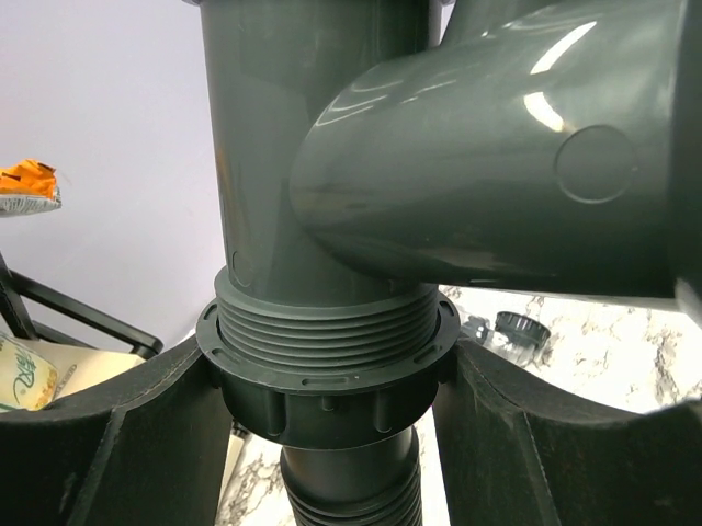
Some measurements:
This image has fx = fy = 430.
**Question:** How long is the black cap at (522, 331), as best you can tell, in cm? Answer in JSON.
**Answer:** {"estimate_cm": 6.4}

